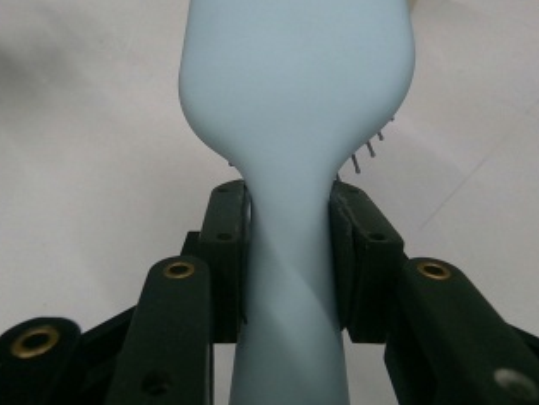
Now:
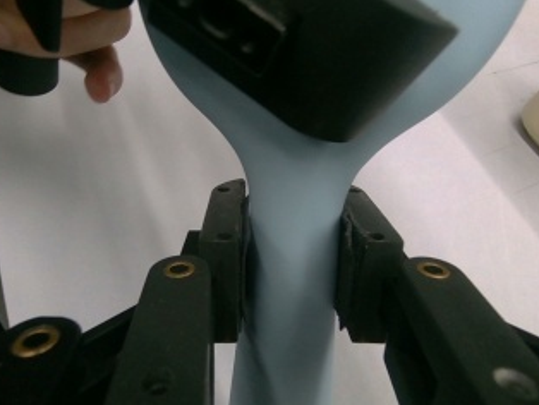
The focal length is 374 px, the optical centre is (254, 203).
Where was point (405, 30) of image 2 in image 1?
moved
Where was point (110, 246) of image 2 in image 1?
[3, 191]
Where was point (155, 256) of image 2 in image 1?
[35, 187]
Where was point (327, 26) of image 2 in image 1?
out of view
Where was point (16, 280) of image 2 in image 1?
out of view
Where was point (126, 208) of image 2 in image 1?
[10, 167]
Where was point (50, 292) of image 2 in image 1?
out of view
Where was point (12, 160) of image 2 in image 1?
out of view
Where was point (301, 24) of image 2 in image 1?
out of view
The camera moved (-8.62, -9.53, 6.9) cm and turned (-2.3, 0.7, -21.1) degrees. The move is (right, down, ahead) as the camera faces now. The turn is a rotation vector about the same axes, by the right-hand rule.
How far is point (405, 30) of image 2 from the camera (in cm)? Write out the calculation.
In image 1: it moved, so can't triangulate
Depth ≈ 5.3 cm
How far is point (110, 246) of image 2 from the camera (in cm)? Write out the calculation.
In image 1: (3, 191)
Lens distortion: small
Without the rotation = (3, 191) rotated by (2.3, -0.7, 21.1) degrees = (19, 84)
Parallax in y = 84 − 246 = -162 px
Pixels from centre = 84 − 203 = -119 px
Depth = (focal length × move down − pixels from centre × move ahead) / parallax = (374 × (-9.53) − (-119) × 6.9) / (-162) = (-3564.22 − (-821.1)) / (-162) = -2743.12 / (-162) = 16.9 cm
